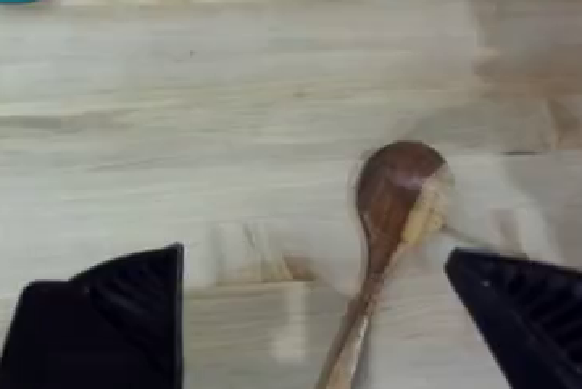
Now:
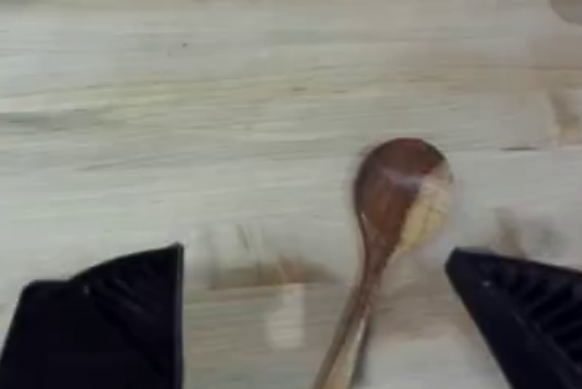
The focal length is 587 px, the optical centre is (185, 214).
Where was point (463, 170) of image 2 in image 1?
[463, 173]
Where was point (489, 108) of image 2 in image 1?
[487, 114]
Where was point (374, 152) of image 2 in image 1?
[376, 155]
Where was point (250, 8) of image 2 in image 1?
[256, 18]
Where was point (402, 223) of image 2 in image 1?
[403, 224]
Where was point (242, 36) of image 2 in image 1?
[248, 44]
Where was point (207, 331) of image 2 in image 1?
[212, 327]
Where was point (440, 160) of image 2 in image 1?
[441, 163]
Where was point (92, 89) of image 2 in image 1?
[104, 94]
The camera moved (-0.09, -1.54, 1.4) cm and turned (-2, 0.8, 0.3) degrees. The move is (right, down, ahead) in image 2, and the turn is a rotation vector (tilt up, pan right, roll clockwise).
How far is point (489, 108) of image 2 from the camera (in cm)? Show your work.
Match in image 1: (487, 114)
Lens distortion: small
With the camera's turn undone = (487, 114) rotated by (2, -0.8, -0.3) degrees = (478, 92)
Shift in y = 92 - 108 = -16 px
Pixels from centre = 92 - 214 = -122 px
Depth = (focal length * move down - pixels from centre * move ahead) / shift = (587 * (-1.54) - (-122) * 1.4) / (-16) = (-903.98 - (-170.8)) / (-16) = -733.18 / (-16) = 45.8 cm
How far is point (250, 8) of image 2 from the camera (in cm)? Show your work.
Match in image 1: (256, 18)
Lens distortion: small
With the camera's turn undone = (256, 18) rotated by (2, -0.8, -0.3) degrees = (247, -5)
Shift in y = -5 - 8 = -13 px
Pixels from centre = -5 - 214 = -219 px
Depth = (focal length * move down - pixels from centre * move ahead) / shift = (587 * (-1.54) - (-219) * 1.4) / (-13) = (-903.98 - (-306.6)) / (-13) = -597.38 / (-13) = 46.0 cm
